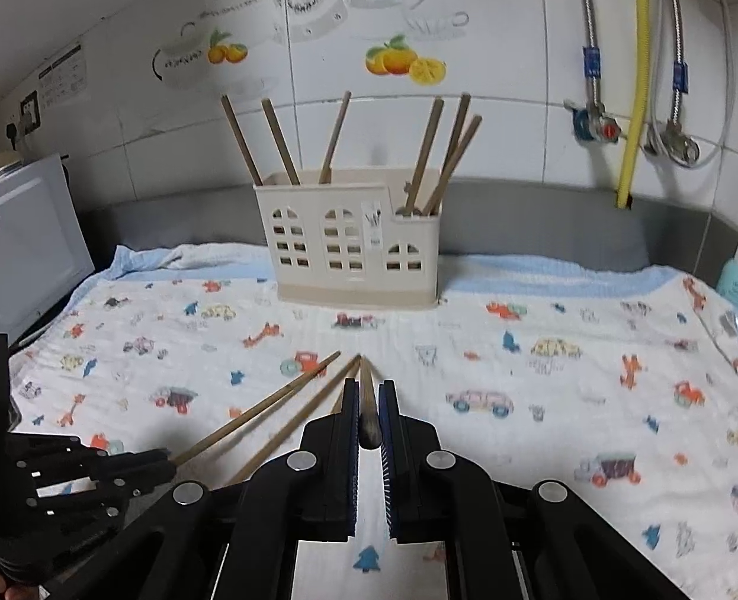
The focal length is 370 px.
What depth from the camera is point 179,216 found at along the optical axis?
0.519 metres

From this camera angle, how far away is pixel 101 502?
0.139 meters

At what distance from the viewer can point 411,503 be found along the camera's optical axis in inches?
2.71

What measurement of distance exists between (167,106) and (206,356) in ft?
1.310

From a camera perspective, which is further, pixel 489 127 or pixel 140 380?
pixel 489 127

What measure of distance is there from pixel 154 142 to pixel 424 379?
0.543 meters

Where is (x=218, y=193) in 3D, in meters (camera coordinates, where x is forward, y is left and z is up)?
(0.489, 0.222, 0.156)

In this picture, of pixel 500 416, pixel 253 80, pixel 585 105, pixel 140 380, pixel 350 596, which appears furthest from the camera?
pixel 253 80

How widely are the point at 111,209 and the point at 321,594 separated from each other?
0.673 m

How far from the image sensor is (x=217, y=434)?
269 mm

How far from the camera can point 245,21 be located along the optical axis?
1.204 feet

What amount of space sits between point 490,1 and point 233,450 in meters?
0.551

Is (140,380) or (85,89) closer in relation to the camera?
(140,380)

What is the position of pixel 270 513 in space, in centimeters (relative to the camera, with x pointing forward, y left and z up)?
(6.0, 1.9, -4.2)

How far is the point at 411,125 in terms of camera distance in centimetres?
42.8

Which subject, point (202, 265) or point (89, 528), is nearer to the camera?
point (89, 528)

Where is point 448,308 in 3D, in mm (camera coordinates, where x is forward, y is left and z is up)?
(400, -88, -10)

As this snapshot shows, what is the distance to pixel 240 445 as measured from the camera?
0.260 m

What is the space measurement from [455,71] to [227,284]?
0.413 metres

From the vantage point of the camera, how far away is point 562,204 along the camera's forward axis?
423 millimetres

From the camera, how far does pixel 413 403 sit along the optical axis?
29.0 centimetres

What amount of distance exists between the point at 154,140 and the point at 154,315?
0.294m

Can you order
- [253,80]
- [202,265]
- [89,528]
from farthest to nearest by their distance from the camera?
[202,265], [253,80], [89,528]
